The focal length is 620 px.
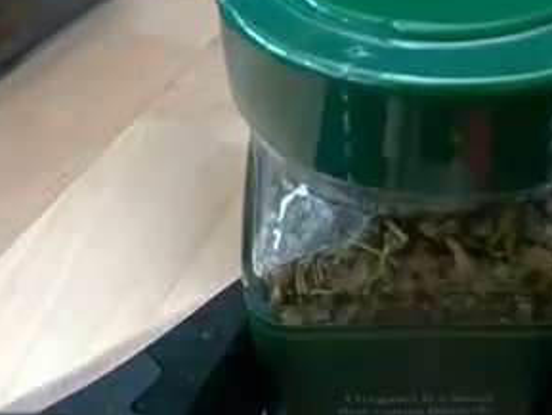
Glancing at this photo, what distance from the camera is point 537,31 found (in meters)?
0.054

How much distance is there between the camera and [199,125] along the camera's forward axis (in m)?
0.189

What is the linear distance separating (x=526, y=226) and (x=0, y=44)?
0.193 m

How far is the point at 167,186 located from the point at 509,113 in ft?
0.418

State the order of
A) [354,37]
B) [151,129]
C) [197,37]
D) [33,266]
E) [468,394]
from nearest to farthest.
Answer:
[354,37]
[468,394]
[33,266]
[151,129]
[197,37]

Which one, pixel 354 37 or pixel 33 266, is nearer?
pixel 354 37

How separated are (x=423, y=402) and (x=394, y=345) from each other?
0.042ft

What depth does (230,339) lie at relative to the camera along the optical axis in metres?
0.081

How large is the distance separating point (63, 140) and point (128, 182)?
2.7 cm

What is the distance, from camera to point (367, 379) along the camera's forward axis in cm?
7.9

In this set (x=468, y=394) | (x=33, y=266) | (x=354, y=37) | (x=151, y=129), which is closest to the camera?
(x=354, y=37)

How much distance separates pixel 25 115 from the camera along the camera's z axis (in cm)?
18.8

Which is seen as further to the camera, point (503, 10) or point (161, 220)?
point (161, 220)

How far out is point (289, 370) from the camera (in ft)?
0.260

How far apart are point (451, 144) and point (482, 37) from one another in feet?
0.033

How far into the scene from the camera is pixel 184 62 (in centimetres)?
21.0

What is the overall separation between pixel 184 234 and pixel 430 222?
98 millimetres

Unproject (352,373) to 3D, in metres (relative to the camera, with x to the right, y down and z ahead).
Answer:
(0.010, 0.021, 0.079)

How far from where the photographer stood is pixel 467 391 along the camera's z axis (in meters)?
0.080

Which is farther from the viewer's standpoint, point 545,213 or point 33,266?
point 33,266

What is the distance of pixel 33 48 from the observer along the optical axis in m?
0.212

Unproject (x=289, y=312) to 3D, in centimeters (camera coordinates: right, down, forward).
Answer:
(0.2, 1.2, 7.4)

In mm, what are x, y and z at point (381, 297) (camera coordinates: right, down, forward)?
(12, 10, 71)
